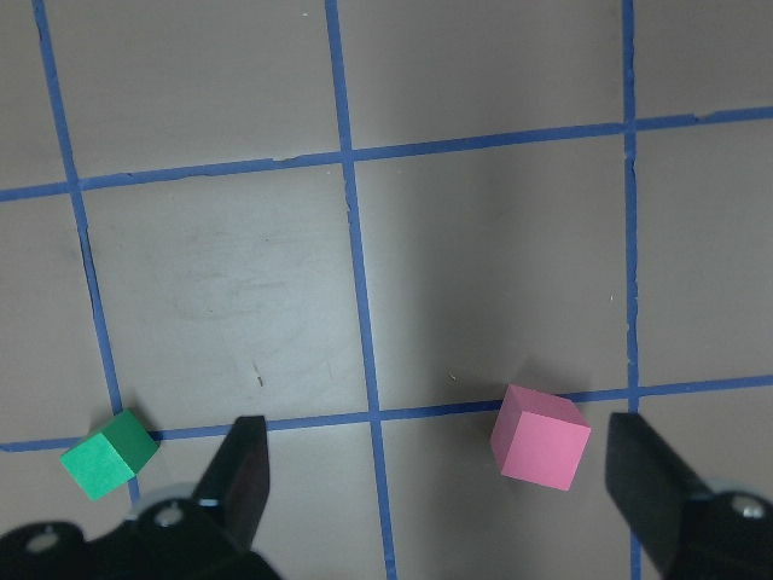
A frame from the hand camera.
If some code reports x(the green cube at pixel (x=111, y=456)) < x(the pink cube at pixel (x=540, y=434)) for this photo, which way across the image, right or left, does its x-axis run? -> right
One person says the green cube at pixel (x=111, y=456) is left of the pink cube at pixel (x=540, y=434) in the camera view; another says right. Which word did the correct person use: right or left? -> left
